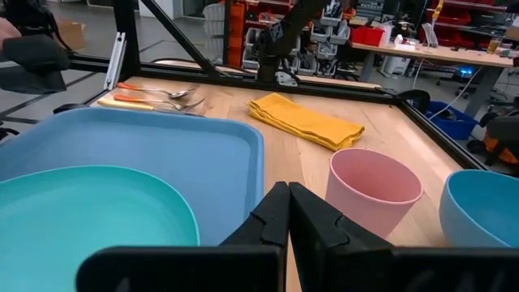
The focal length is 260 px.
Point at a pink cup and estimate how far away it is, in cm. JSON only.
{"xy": [374, 191], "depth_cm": 27.3}
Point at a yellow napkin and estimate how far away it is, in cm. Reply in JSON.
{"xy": [325, 130], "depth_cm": 51.1}
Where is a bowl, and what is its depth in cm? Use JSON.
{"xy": [480, 195], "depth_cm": 32.1}
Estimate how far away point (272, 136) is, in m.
0.49
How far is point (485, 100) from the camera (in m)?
2.76
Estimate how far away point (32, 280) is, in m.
0.22
